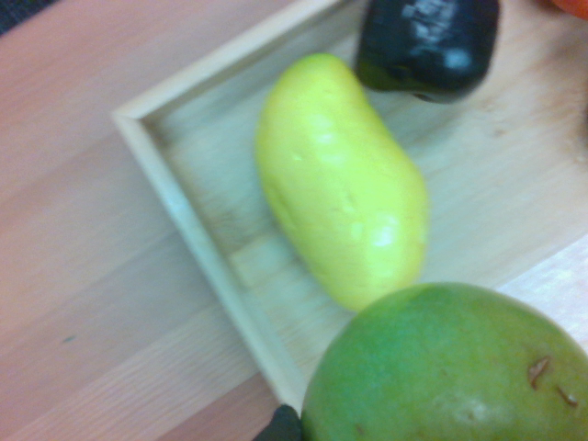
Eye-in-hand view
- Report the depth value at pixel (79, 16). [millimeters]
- 274 mm
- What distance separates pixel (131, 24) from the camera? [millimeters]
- 275 mm
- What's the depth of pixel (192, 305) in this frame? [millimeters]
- 280 mm
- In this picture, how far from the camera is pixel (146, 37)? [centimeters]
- 27.6 cm
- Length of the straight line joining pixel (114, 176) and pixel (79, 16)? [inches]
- 3.1 in
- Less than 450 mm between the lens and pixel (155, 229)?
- yes
